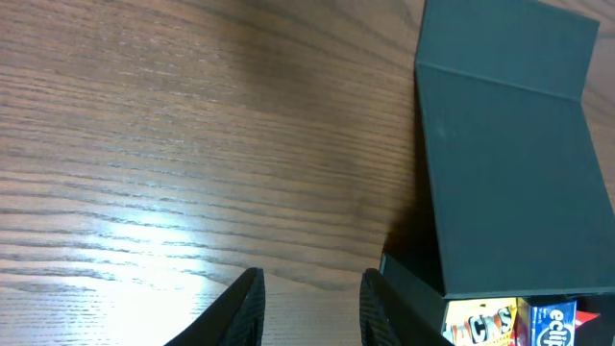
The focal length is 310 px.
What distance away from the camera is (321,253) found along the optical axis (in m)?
0.26

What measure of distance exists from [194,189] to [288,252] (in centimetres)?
8.9

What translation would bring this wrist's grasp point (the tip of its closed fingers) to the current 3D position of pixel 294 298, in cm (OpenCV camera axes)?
(-1.3, 7.2, 16.7)

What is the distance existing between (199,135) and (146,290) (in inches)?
4.72

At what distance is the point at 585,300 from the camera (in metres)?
0.29

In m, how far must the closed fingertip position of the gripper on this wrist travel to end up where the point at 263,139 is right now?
0.15

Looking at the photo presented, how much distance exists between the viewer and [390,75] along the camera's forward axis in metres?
0.25

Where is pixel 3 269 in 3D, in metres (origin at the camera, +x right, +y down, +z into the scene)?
(-0.197, 0.062, 0.198)

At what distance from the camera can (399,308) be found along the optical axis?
68 mm

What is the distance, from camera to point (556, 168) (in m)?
0.27

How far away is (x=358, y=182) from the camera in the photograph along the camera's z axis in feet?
0.85

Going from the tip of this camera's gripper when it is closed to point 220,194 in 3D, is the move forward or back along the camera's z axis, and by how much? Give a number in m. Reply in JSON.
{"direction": "forward", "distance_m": 0.135}

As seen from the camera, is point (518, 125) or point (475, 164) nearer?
point (475, 164)

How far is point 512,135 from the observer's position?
0.872 feet

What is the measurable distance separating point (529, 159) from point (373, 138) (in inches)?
5.38

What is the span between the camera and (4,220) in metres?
0.19

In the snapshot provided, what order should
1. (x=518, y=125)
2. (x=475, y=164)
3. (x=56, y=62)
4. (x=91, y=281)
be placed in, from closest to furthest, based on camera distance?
(x=56, y=62) → (x=91, y=281) → (x=475, y=164) → (x=518, y=125)

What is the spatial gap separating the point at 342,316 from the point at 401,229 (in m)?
0.10

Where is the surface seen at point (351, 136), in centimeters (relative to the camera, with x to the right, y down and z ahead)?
(3.3, -2.9, 25.2)

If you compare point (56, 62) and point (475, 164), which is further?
point (475, 164)

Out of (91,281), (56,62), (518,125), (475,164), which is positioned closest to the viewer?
(56,62)

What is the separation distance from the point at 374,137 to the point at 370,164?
0.02 m

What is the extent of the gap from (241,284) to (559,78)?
0.37 m

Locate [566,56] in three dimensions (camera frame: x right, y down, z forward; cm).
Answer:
(25.0, -11.4, 30.1)

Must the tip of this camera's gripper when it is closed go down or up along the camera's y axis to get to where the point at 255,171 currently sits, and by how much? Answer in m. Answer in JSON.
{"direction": "up", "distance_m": 0.035}

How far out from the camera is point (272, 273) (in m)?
0.25

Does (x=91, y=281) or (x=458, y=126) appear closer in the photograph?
(x=91, y=281)
